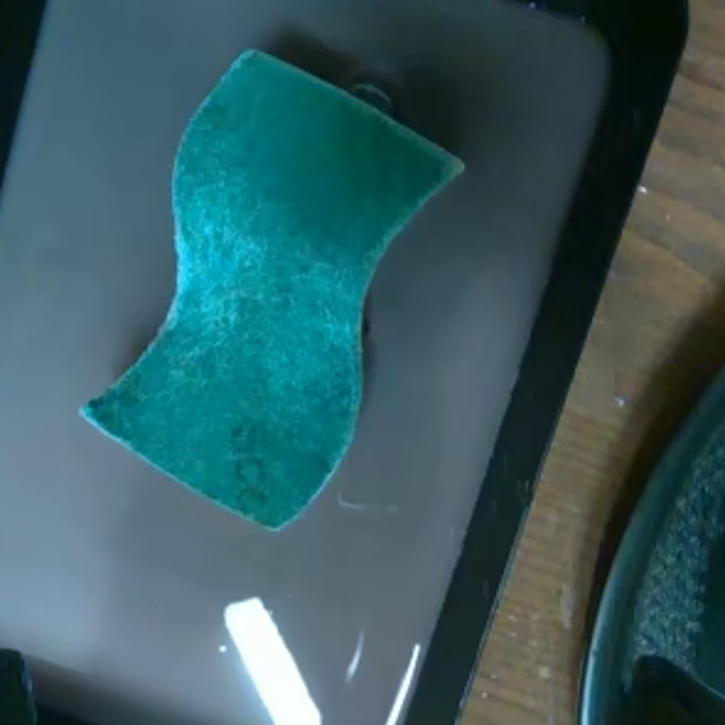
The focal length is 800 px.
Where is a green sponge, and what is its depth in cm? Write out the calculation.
Position in the image: (305, 178)
Endpoints: (186, 485), (345, 94)
Apparent span = √((345 − 186)² + (485 − 94)²) = 422 px
True span ≈ 11.2 cm
Depth = focal length × true span / apparent span = 800 × 11.2 / 422 = 21.2 cm
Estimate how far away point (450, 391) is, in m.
0.243
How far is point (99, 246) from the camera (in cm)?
25.0
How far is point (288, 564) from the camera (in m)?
0.254
